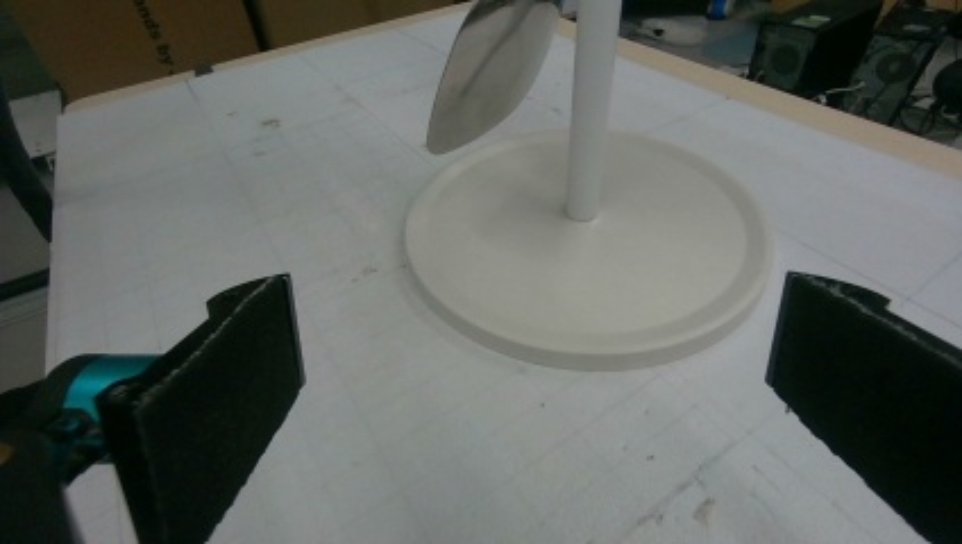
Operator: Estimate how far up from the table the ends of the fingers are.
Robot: approx. 106 millimetres
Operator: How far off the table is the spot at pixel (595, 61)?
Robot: approx. 102 millimetres
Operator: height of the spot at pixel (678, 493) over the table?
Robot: approx. 0 millimetres
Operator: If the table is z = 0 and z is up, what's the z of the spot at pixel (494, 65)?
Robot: approx. 105 millimetres
